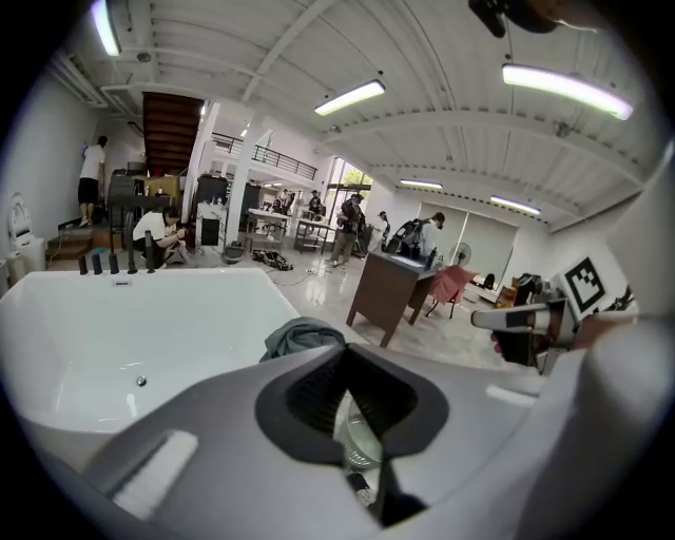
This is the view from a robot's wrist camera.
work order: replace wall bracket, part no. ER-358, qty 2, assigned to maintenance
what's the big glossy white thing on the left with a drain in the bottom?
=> it's a bathtub.
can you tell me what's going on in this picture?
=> it's a wide fisheye view from a gripper in a big white-ceilinged room, with a bathtub on the left, a brown desk on the right and several people in the background.
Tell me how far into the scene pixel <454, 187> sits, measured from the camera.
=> 3.62 metres
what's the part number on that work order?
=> the part number is ER-358.
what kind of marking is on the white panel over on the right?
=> it has a black and white square pattern, like a printed marker tag.
